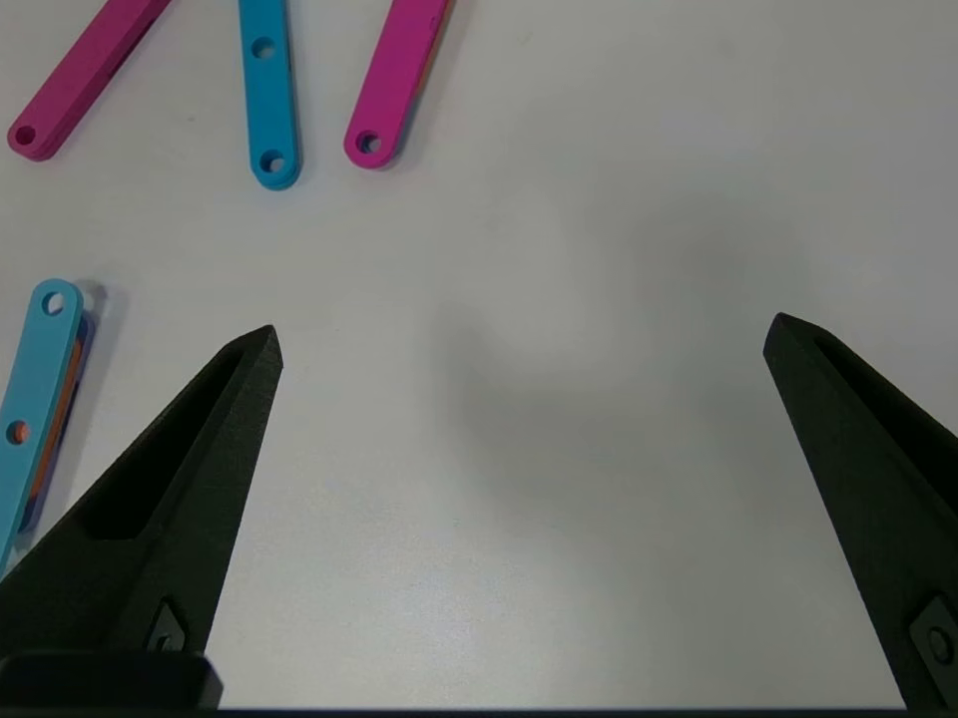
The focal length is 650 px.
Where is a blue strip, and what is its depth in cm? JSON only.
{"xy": [1, 495], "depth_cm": 23.6}
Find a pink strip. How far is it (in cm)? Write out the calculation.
Position in the image: (85, 71)
Opposite edges: (65, 55), (105, 85)
Size in pixels = sqrt((105 - 65)^2 + (85 - 55)^2) = 50 px
Actual size ≈ 1.9 cm
Distance from the camera = focal length * actual size / size in pixels = 650 * 1.9 / 50 = 24.7 cm
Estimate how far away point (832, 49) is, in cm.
23.9
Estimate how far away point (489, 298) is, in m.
0.24
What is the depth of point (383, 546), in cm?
22.7
